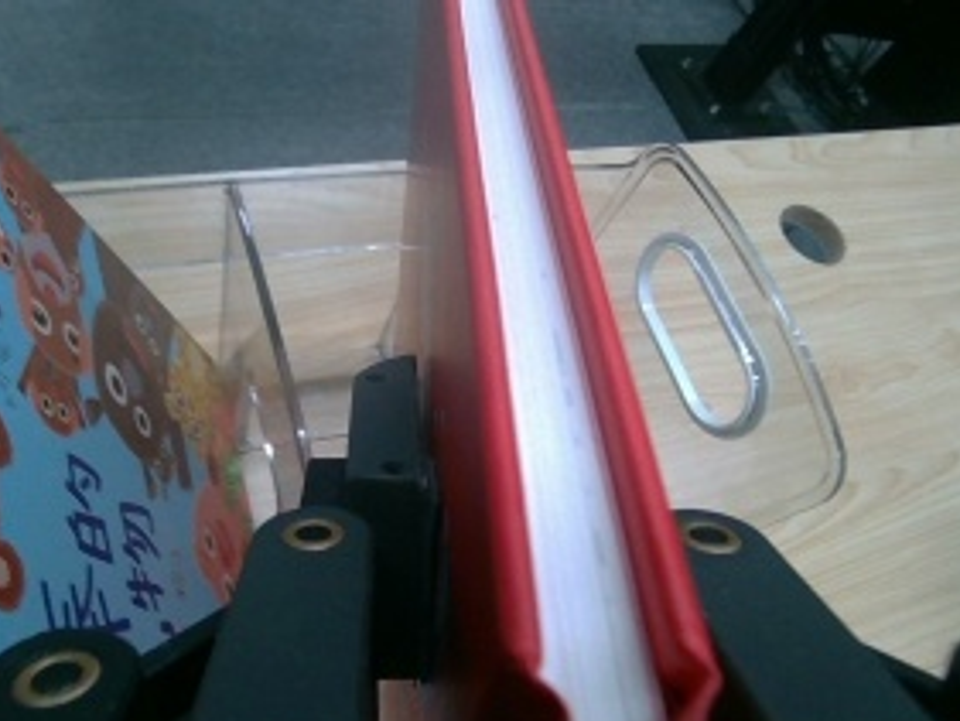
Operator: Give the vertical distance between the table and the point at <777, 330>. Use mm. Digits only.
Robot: 144
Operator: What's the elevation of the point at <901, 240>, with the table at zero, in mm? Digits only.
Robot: 0
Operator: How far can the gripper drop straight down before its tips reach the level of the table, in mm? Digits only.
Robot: 219
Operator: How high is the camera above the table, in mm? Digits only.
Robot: 315
